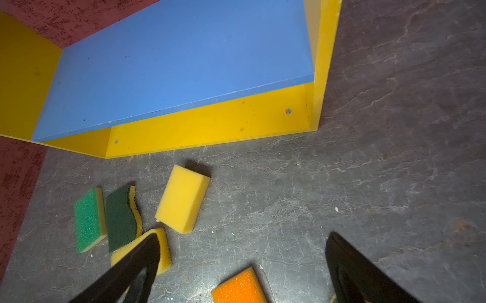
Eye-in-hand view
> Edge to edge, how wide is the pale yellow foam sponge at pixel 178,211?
2.9 in
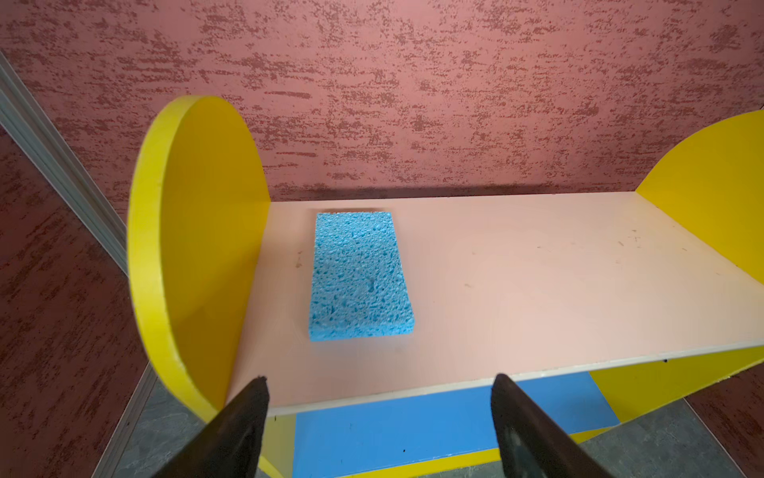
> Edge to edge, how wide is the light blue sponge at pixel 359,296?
2.9 in
